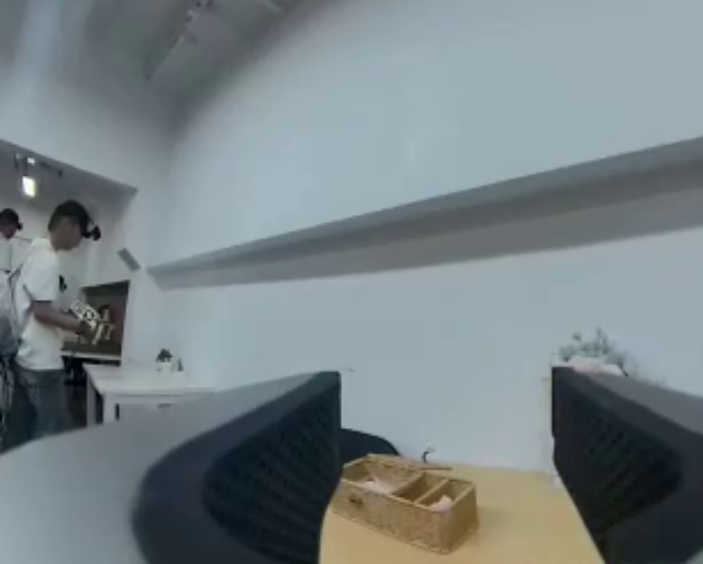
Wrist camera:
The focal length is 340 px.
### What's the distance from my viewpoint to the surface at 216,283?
The surface at 216,283 lies at roughly 215 centimetres from the camera.

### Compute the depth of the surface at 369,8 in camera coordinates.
Measured from the camera, the surface at 369,8 is 129 centimetres away.

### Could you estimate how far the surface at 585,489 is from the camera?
Along the camera's viewing axis, the surface at 585,489 is 7 centimetres out.

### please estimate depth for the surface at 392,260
The camera is separated from the surface at 392,260 by 119 centimetres.

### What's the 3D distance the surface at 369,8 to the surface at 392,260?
Straight-line distance, the surface at 369,8 to the surface at 392,260: 118 centimetres.

